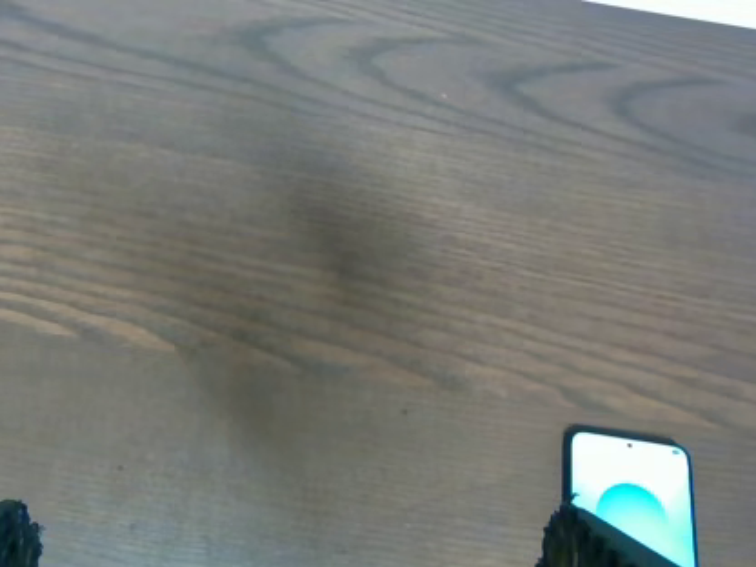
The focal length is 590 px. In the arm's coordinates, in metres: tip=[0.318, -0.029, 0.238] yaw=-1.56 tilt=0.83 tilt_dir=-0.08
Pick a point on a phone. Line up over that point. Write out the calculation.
Phone: at (627, 478)
Spot straight below the gripper: (247, 549)
Offset right in the image ≈ 0.223 m
Offset up in the image ≈ 0.040 m
Image right, in the arm's axes = (cos(yaw), sin(yaw)) = (cos(-1.56), sin(-1.56)) = (0.011, -1.000)
Image up, in the arm's axes = (-sin(yaw), cos(yaw)) = (1.000, 0.011)
Move = offset right × image right + offset up × image up = 0.223 × (0.011, -1.000) + 0.040 × (1.000, 0.011) = (0.042, -0.223) m
New position = tip + move = (0.318, -0.029) + (0.042, -0.223) = (0.360, -0.252) m
Length of the move = √(0.042² + (-0.223)²) = 0.227 m
Lined up already (within 0.02 m)? 0.227 ≥ 0.02, so no
